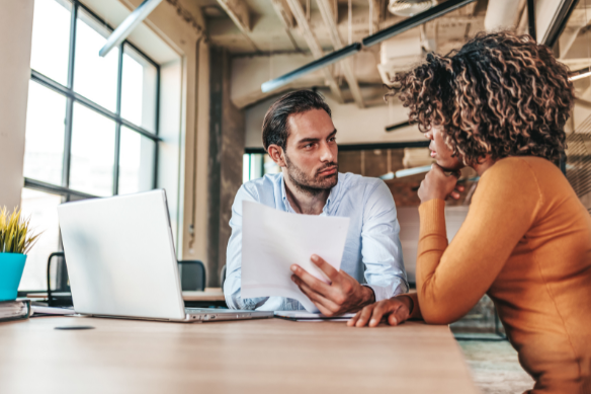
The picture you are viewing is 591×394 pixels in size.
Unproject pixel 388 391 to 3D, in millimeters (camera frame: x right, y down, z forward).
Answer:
(104, 219, 562)

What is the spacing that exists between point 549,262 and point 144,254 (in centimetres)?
89

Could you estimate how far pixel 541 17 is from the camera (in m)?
4.04

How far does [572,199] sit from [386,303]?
47 cm

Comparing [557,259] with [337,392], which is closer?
[337,392]

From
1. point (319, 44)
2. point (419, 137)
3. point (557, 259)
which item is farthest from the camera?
point (419, 137)

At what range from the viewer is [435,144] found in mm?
1311

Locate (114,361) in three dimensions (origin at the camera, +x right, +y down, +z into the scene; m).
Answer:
(-0.27, 0.24, 0.74)

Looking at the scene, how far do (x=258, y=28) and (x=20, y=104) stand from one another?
346cm

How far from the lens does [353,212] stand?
1.96 metres

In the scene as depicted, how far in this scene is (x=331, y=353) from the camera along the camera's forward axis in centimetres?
79

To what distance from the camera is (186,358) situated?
2.49 ft

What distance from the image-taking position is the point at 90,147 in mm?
4961

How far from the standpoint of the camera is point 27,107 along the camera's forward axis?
3.93 metres

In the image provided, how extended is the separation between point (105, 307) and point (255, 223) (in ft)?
1.78

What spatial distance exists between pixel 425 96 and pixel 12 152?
3.48m

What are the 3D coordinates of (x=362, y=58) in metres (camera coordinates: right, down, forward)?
(0.96, -1.99, 7.14)

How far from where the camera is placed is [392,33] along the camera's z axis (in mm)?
3486

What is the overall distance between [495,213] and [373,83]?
23.6 feet

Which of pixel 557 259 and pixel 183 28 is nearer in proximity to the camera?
pixel 557 259

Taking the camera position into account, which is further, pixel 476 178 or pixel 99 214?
pixel 476 178

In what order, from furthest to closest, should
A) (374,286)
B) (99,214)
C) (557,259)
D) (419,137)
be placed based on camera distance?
(419,137) > (374,286) > (99,214) > (557,259)

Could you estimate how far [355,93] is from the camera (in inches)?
294
